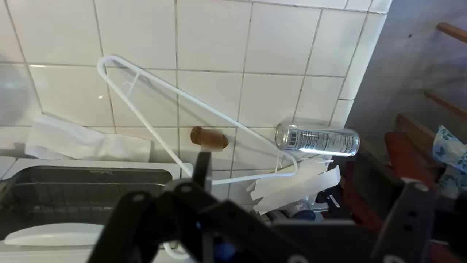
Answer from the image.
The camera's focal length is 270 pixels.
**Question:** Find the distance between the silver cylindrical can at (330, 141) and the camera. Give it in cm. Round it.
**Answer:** 52 cm.

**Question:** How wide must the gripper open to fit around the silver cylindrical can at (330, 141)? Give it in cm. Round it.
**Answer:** 5 cm.

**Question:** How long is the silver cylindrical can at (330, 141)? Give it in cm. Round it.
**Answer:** 17 cm.

